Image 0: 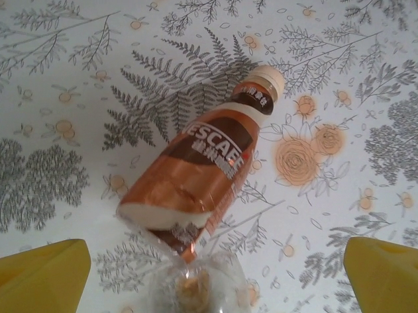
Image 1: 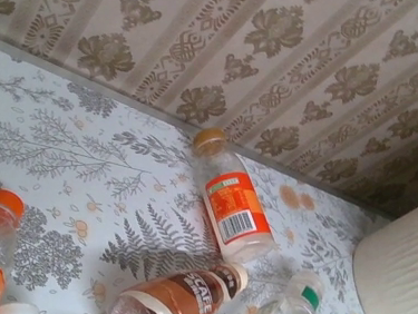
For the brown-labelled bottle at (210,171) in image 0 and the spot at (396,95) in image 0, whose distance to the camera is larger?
spot at (396,95) in image 0

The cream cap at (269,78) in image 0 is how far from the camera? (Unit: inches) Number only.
8.1

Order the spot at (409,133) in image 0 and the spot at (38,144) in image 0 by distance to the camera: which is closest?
spot at (38,144) in image 0

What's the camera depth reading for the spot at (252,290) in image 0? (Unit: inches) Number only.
7.9

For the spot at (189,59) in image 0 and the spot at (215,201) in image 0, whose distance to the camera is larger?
spot at (189,59) in image 0

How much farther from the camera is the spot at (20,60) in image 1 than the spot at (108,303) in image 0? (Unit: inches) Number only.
10.4

